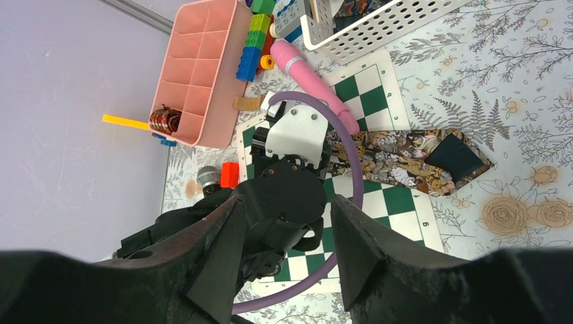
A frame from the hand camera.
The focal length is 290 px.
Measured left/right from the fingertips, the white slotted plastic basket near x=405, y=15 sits 6 inches to the right.
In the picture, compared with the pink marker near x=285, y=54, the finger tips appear lower.
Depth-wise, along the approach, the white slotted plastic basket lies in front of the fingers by 12 inches.
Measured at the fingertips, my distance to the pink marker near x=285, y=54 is 16 inches.
